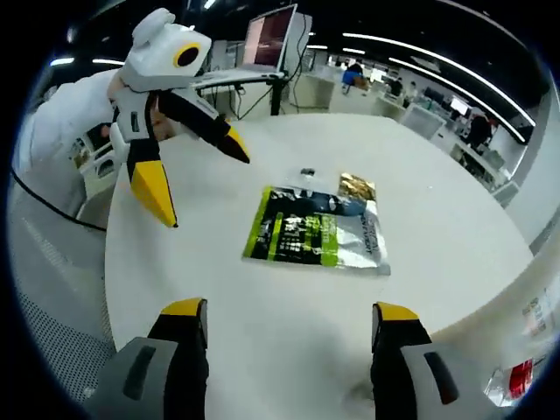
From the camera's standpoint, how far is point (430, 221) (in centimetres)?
25.5

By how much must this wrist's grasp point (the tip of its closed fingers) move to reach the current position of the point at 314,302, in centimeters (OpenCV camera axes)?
(1.0, 2.0, 2.7)

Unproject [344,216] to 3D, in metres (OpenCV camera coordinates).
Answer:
(0.067, -0.002, 0.229)

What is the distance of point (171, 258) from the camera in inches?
6.41

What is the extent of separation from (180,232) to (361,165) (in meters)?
0.330

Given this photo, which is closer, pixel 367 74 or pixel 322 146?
pixel 322 146

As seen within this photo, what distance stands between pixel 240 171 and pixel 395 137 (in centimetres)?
56.7

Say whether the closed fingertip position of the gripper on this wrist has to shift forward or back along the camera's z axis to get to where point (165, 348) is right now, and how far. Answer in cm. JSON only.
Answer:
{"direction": "back", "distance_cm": 8.1}

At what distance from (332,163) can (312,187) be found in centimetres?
9.6

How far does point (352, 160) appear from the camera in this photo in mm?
349

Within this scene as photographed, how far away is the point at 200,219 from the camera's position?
0.204 metres

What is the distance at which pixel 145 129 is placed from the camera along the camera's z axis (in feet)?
0.313

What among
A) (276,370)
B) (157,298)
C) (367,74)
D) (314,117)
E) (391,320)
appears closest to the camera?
(391,320)

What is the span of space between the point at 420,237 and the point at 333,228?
5.65 inches

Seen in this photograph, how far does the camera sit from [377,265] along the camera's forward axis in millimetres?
187

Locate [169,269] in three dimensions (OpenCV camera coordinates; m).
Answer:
(-0.124, 0.053, 0.154)

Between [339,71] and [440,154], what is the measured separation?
271.9 centimetres

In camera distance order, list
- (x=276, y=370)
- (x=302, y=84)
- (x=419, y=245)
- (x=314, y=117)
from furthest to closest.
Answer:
(x=302, y=84), (x=314, y=117), (x=419, y=245), (x=276, y=370)

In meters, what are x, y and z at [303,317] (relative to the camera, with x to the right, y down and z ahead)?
(0.010, 0.085, 0.144)

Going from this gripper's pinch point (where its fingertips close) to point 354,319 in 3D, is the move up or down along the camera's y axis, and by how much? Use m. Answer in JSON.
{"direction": "down", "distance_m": 0.037}

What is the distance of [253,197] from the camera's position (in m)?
0.239

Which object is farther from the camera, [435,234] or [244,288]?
[435,234]

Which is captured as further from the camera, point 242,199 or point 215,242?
point 242,199

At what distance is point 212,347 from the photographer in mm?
114

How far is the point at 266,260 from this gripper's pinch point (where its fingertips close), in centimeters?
6.4

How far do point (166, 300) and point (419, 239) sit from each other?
321 mm

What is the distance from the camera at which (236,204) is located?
0.227m
